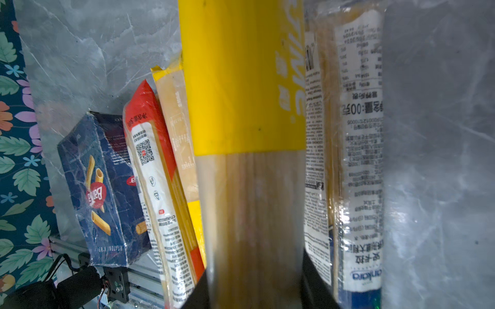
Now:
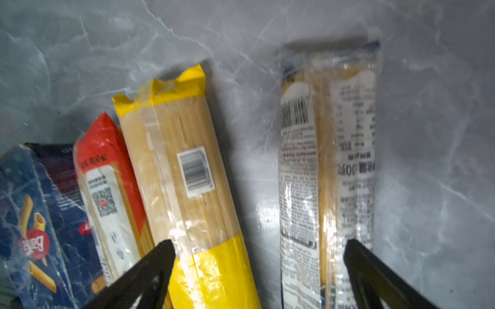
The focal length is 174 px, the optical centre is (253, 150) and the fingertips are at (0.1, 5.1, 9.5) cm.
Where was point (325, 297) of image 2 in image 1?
[333, 238]
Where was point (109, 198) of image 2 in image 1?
[148, 148]
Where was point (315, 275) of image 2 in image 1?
[324, 215]
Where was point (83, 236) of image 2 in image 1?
[129, 187]
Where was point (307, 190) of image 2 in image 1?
[313, 133]
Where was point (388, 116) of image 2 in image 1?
[400, 59]
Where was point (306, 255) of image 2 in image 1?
[315, 197]
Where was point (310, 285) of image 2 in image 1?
[319, 227]
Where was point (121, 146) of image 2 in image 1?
[157, 107]
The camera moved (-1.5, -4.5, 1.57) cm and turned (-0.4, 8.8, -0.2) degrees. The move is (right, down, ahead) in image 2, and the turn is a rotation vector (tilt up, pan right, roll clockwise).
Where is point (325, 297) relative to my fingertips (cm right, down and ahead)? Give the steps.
Same point in image 1: (333, 238)
Lens distortion: small
Corrected for the turn = (333, 238) rotated by (0.4, -8.8, 0.2) degrees = (302, 232)
Parallax in y = 232 − 297 = -65 px
Pixels from centre = 232 − 150 = 82 px
Depth = (focal length × move down − pixels from centre × move ahead) / parallax = (174 × (-4.5) − 82 × 1.57) / (-65) = (-783 − 128.74) / (-65) = -911.74 / (-65) = 14.0 cm
Right of the camera ≈ 5.7 cm
Down from the camera ≈ 11.1 cm
From the fingertips = (right, down, depth) − fingertips = (5.7, 11.1, 14.0) − (0.1, 5.1, 9.5) = (5.6, 6.0, 4.5) cm
Between the fingers? no
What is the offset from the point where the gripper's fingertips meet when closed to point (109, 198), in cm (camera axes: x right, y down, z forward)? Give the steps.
Same point in image 1: (148, 148)
Lens distortion: small
Corrected for the turn = (148, 148) rotated by (0.4, -8.8, 0.2) degrees = (107, 146)
Parallax in y = 146 − 198 = -52 px
Pixels from centre = 146 − 150 = -4 px
Depth = (focal length × move down − pixels from centre × move ahead) / parallax = (174 × (-4.5) − (-4) × 1.57) / (-52) = (-783 − (-6.28)) / (-52) = -776.72 / (-52) = 14.9 cm
Right of the camera ≈ -12.5 cm
Down from the camera ≈ 3.9 cm
From the fingertips = (right, down, depth) − fingertips = (-12.5, 3.9, 14.9) − (0.1, 5.1, 9.5) = (-12.6, -1.2, 5.4) cm
Between the fingers? no
